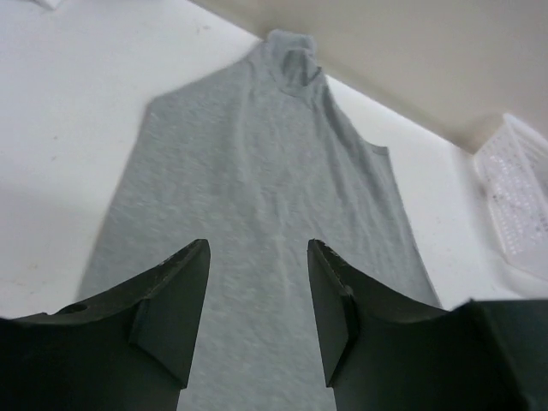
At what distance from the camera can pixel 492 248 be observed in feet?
2.013

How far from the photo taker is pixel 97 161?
1.091 ft

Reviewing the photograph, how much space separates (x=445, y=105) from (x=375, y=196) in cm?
34.1

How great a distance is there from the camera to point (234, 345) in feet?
1.025

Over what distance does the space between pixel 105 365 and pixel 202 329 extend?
0.261 meters

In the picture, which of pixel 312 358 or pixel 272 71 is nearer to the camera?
pixel 312 358

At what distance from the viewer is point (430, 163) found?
649 millimetres

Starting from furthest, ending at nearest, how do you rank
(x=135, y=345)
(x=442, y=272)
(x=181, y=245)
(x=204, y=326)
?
1. (x=442, y=272)
2. (x=181, y=245)
3. (x=204, y=326)
4. (x=135, y=345)

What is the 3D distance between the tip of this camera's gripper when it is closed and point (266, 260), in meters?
0.225

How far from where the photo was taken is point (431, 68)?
628 mm

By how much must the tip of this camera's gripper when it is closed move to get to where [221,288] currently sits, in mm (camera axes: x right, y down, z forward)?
(-41, 62, 183)

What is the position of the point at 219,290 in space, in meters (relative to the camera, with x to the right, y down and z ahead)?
(-0.047, 0.080, 0.330)

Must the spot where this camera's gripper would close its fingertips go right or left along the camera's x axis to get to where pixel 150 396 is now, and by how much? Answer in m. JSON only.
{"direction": "left", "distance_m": 0.024}

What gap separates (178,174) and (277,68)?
0.969 ft

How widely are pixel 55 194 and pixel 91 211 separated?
3.4 cm

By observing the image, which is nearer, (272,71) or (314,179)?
(314,179)

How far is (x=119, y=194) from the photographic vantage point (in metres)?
0.327

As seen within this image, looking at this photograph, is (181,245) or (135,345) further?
(181,245)

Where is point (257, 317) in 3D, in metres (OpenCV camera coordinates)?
(-0.010, 0.108, 0.336)

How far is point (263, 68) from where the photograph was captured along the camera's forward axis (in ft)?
1.757

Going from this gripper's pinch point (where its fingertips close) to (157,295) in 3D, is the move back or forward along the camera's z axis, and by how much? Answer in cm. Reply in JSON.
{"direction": "back", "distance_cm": 6.3}

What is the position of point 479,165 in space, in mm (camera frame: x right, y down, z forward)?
(464, -98, 723)

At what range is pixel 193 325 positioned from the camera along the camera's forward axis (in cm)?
12.5

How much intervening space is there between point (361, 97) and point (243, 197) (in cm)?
38.4

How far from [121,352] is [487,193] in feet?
2.607

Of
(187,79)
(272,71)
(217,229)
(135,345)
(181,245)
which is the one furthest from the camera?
(272,71)

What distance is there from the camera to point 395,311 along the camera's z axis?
6.9 centimetres
